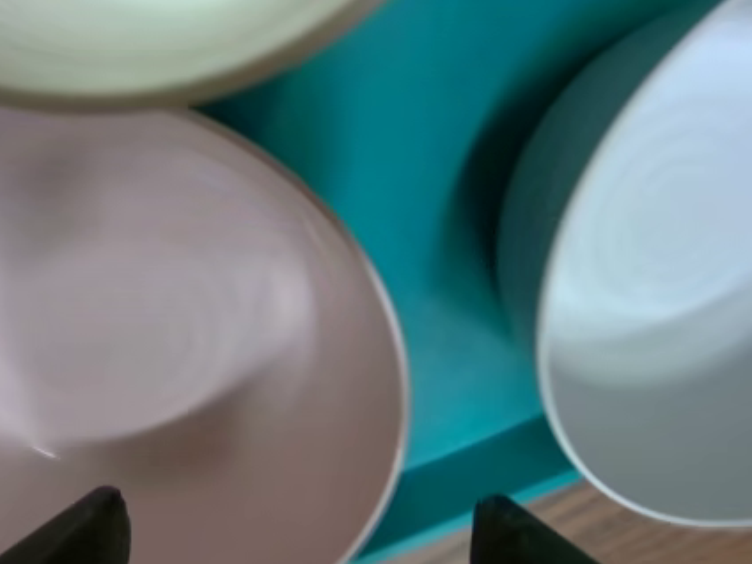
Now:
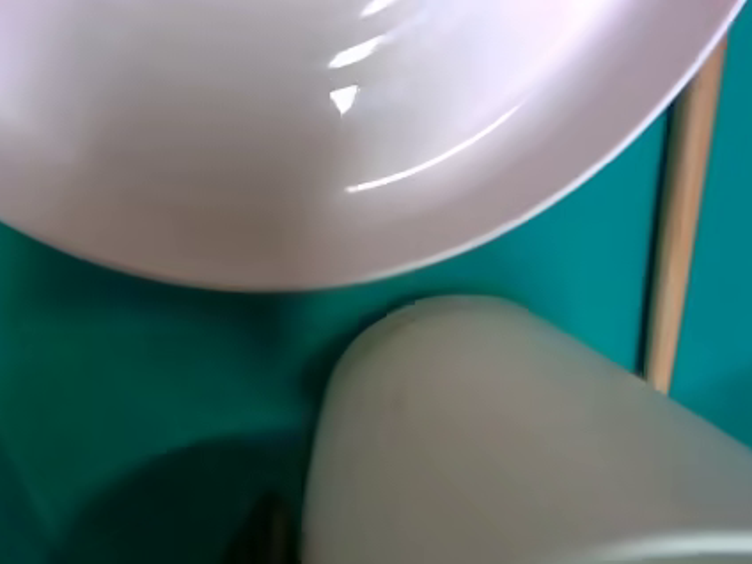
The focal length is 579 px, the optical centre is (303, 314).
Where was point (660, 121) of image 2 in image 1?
out of view
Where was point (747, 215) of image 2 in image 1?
out of view
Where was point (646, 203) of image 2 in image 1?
out of view
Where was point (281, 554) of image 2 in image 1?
on the gripper
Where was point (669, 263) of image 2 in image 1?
out of view
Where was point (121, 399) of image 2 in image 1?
out of view
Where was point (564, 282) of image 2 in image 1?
out of view
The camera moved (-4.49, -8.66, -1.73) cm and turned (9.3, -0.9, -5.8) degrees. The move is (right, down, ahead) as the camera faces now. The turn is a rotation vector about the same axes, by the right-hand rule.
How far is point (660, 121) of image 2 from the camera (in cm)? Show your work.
In image 1: out of view, so can't triangulate
Depth: about 12.4 cm
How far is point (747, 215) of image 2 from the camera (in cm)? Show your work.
In image 1: out of view, so can't triangulate
Depth: about 13.1 cm
